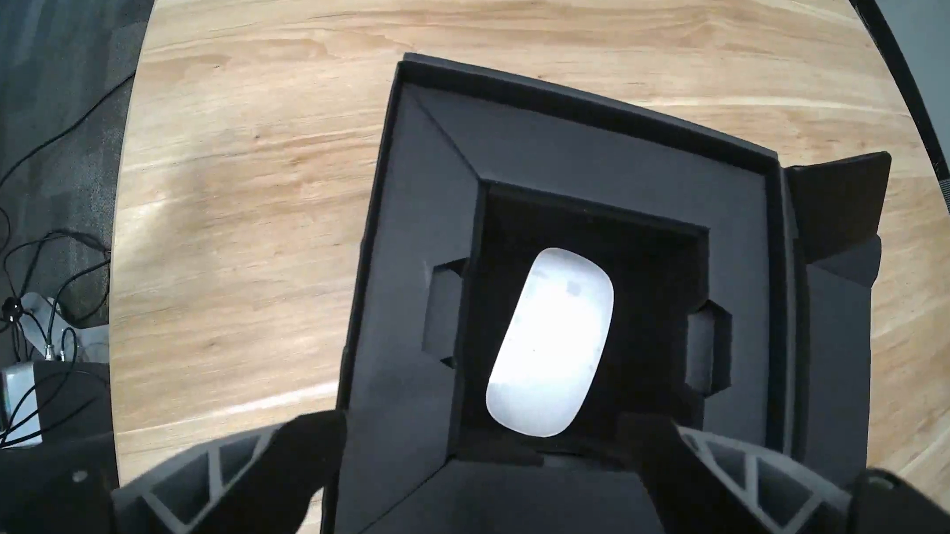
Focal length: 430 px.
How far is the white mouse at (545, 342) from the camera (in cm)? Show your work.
True span ≈ 5.7 cm
Endpoints: (508, 328), (599, 362)
Span in the image = sqrt((599 - 508)^2 + (362 - 328)^2) = 97 px
Distance = focal length * true span / span in the image = 430 * 5.7 / 97 = 25.3 cm
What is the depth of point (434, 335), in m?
0.19
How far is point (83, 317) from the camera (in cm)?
89.9
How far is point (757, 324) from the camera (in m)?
0.21
